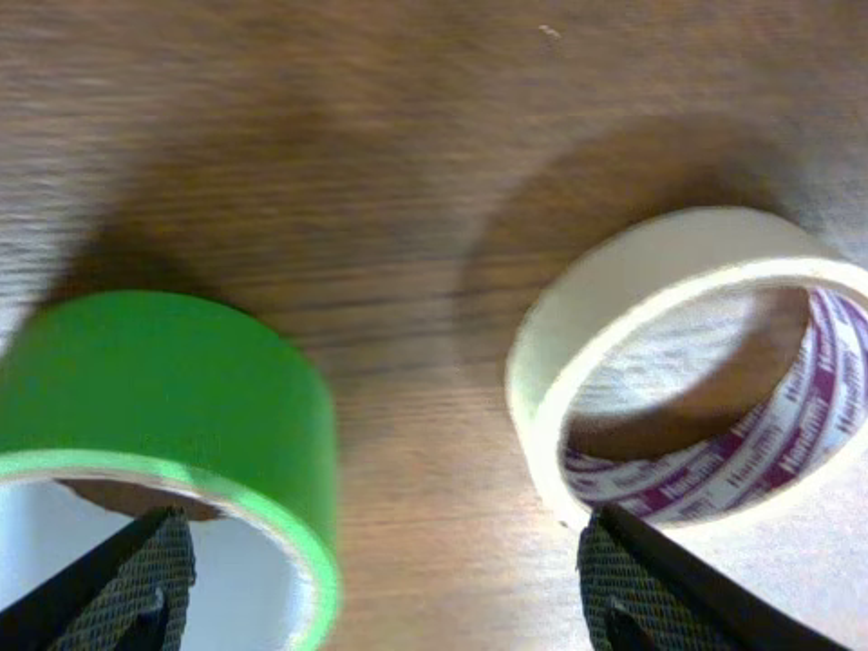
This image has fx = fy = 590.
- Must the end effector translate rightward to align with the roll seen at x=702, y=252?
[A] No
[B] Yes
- B
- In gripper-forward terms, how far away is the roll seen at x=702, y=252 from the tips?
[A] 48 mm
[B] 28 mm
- A
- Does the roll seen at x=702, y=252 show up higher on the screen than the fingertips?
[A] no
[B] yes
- B
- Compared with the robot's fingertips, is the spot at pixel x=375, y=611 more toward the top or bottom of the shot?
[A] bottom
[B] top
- A
